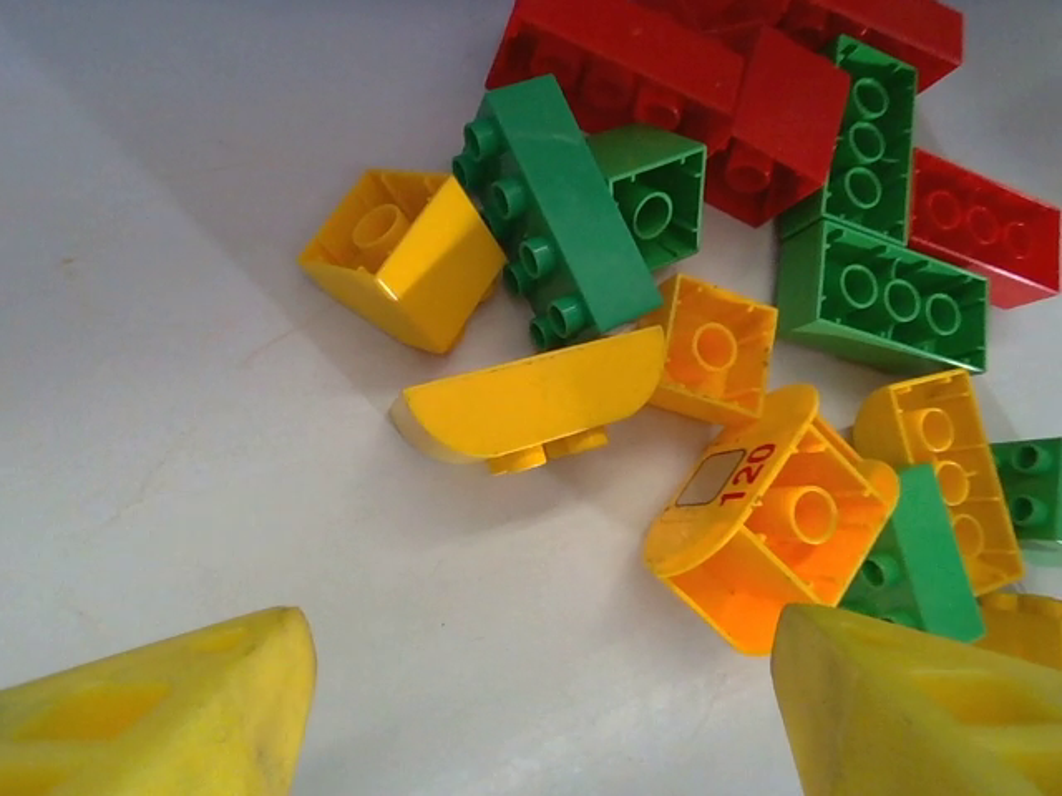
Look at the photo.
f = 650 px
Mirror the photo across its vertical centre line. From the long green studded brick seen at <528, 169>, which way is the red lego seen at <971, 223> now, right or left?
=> Left.
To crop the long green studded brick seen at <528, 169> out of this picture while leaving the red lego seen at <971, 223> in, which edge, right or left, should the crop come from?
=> Left.
